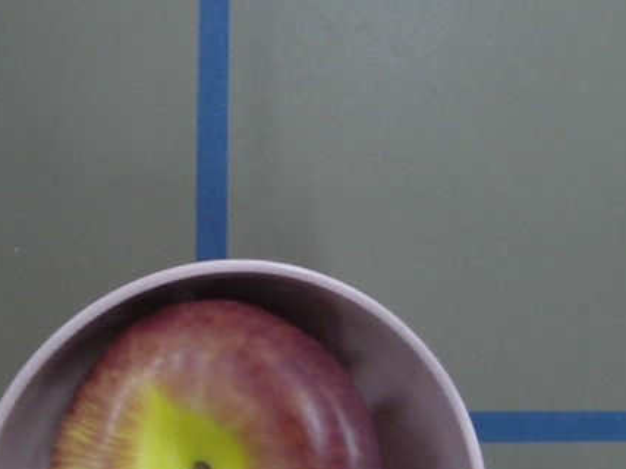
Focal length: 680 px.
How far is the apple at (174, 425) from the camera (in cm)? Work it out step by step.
True span ≈ 7.7 cm
Edges: (60, 425), (371, 425)
Span in pixels = 371 - 60 = 311 px
Depth = focal length · true span / span in pixels = 680 · 7.7 / 311 = 16.8 cm
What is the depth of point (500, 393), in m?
0.225
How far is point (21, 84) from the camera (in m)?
0.217
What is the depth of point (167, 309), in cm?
17.4
